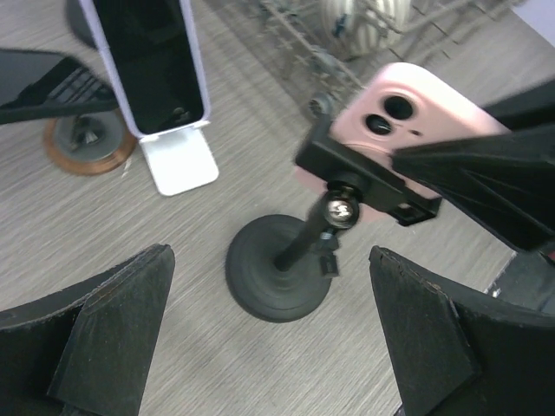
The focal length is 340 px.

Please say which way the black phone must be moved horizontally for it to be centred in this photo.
right
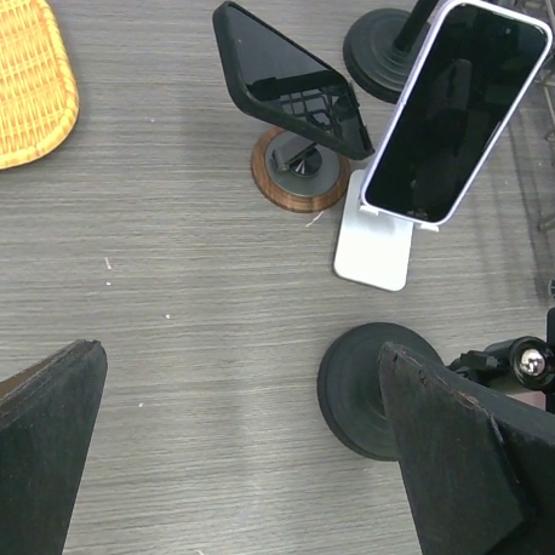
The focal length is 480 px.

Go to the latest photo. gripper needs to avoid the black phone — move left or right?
left
